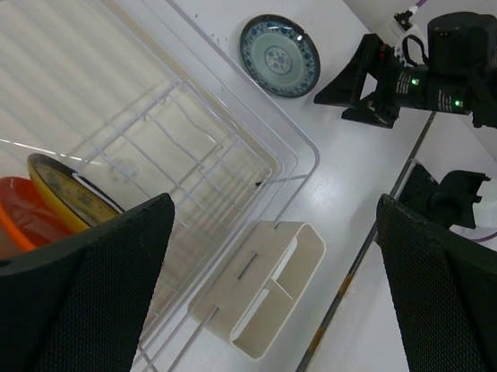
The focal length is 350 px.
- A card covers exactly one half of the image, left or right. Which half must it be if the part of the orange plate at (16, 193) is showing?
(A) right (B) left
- (A)
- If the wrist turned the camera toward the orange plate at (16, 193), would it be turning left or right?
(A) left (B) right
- (A)
